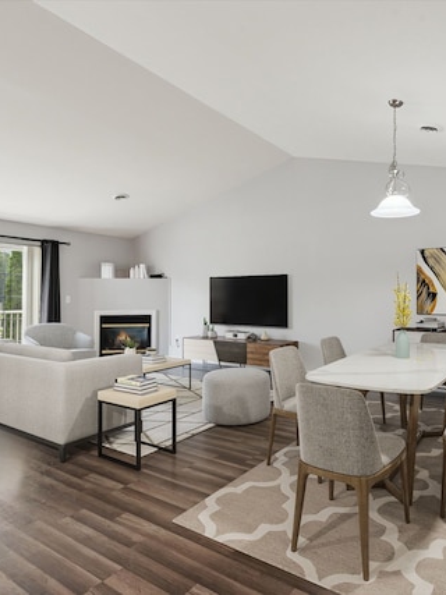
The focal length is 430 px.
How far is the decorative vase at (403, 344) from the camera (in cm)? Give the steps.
Endpoints: (402, 329), (402, 358)
Actual size: about 21.6 cm
Apparent size = 358 - 329 = 29 px
Distance = focal length * actual size / apparent size = 430 * 21.6 / 29 = 320.3 cm
